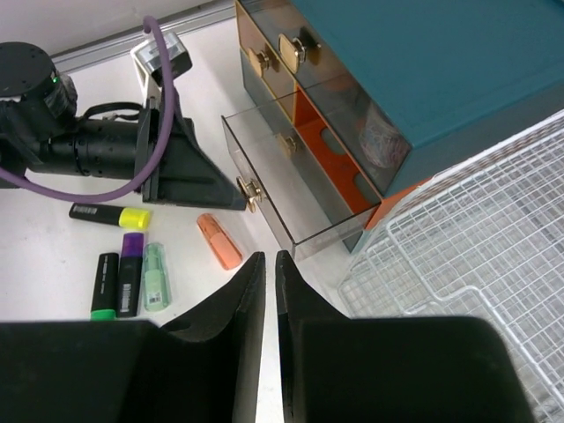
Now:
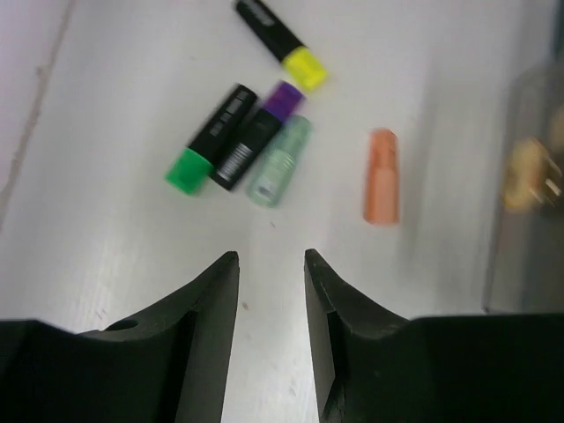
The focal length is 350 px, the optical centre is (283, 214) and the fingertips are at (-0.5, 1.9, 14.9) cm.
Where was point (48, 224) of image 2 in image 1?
out of view
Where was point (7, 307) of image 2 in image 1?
out of view
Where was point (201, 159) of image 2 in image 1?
[105, 311]
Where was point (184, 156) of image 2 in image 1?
[93, 317]
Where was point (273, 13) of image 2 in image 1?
[94, 204]
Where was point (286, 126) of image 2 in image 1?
[145, 256]
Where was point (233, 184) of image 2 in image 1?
[134, 310]
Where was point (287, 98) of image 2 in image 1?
[134, 240]
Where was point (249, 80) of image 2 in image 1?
[106, 248]
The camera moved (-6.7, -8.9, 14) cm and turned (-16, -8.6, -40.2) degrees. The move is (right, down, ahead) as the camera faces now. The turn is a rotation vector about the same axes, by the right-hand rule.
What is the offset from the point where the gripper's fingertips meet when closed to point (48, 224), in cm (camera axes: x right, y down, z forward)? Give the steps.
Match in image 1: out of view, so can't triangulate
Depth ≈ 27.7 cm
Right of the camera ≈ -18.9 cm
Down from the camera ≈ 0.8 cm
From the fingertips = (right, down, depth) − fingertips = (-18.9, 0.8, 27.7) − (-0.5, 1.9, 14.9) = (-18.4, -1.1, 12.8) cm
Between the fingers? no
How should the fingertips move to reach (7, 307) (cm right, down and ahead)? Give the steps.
Match in image 1: out of view, so can't triangulate
Depth ≈ 26.7 cm
Right of the camera ≈ -21.4 cm
Down from the camera ≈ 7.2 cm
From the fingertips = (right, down, depth) − fingertips = (-21.4, 7.2, 26.7) − (-0.5, 1.9, 14.9) = (-20.9, 5.3, 11.8) cm
Between the fingers? no
